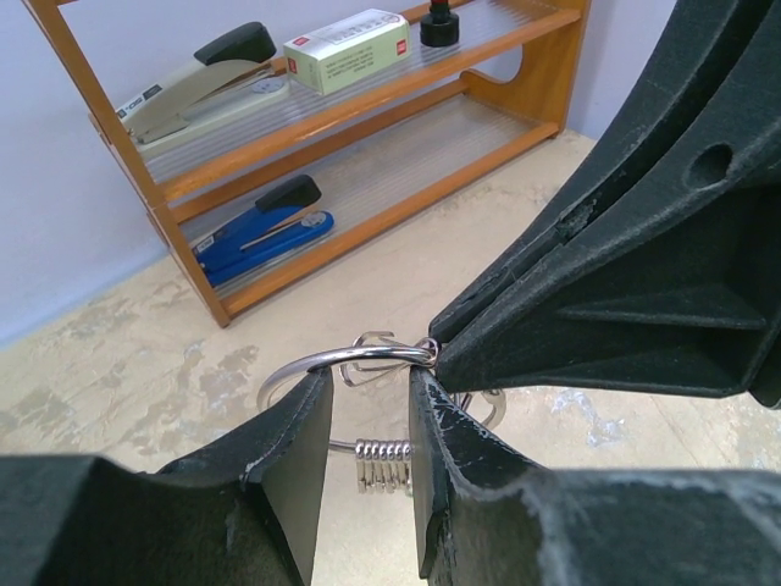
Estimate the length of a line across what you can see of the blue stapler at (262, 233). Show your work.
Real size ~ 5.5 cm
Edge pixels: (250, 209), (274, 257)
Apparent size = sqrt((274 - 250)**2 + (257 - 209)**2) = 54 px
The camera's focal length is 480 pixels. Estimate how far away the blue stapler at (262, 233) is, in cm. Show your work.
Distance from the camera = focal length * real size / apparent size = 480 * 5.5 / 54 = 48.9 cm
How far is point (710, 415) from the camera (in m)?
0.371
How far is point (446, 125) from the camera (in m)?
0.673
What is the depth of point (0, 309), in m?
0.480
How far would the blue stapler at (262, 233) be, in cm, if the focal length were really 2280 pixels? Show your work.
Distance from the camera = focal length * real size / apparent size = 2280 * 5.5 / 54 = 232.2 cm
